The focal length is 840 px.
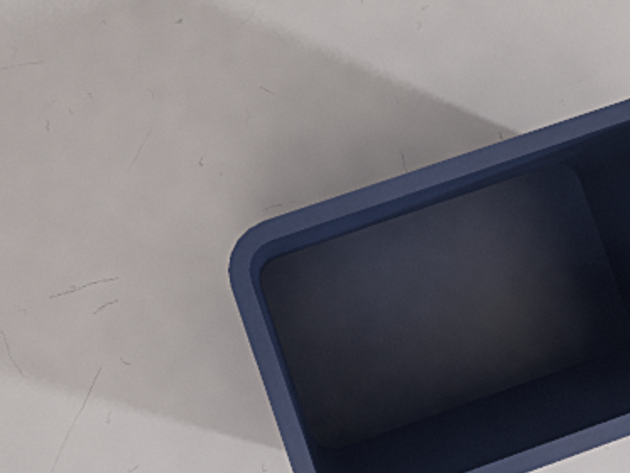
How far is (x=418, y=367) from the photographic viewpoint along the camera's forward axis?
240 mm

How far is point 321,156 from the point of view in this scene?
0.810 feet

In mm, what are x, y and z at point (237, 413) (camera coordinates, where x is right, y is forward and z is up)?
(-22, 240, -50)

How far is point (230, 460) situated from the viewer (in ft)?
0.785

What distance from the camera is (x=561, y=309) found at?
0.796 feet

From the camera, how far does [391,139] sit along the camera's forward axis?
24.8cm

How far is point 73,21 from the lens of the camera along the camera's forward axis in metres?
0.248

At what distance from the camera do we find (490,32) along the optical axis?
25.1 cm

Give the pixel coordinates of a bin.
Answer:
(507,309)

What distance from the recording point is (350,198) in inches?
6.76
